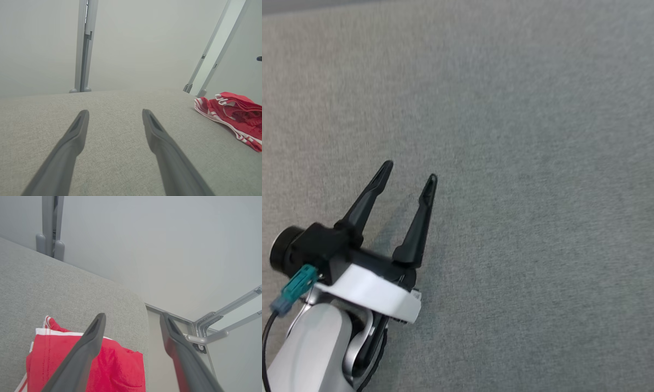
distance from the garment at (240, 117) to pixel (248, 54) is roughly 0.886 m
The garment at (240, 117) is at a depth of 0.358 m.
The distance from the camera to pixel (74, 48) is 0.541 m.
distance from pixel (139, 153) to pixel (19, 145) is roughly 0.167 m
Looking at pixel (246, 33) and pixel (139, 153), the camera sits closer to pixel (139, 153).
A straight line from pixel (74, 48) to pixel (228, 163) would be 0.599 m long.
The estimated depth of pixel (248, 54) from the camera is 0.980 m.
